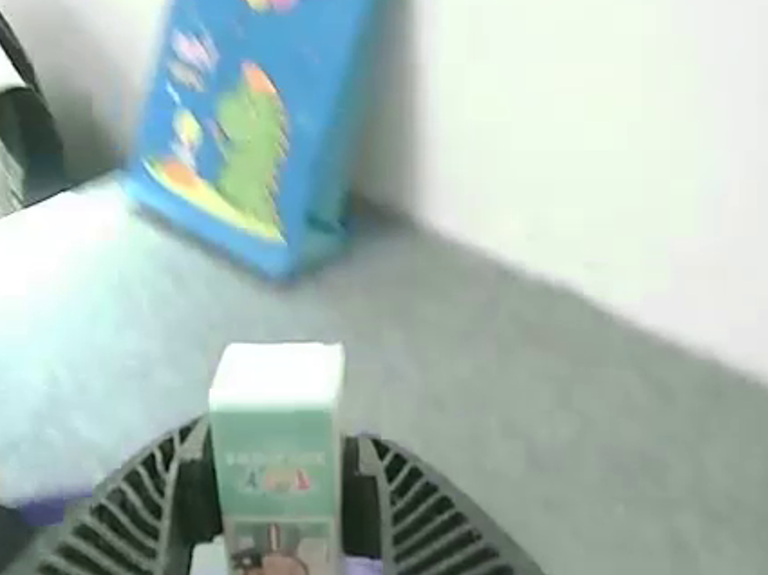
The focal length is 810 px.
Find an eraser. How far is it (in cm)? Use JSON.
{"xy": [273, 532], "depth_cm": 12.3}
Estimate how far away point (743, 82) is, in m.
0.423
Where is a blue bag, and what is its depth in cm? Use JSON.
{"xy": [271, 62], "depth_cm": 57.4}
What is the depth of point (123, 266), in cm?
59.9
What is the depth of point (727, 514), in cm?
40.5
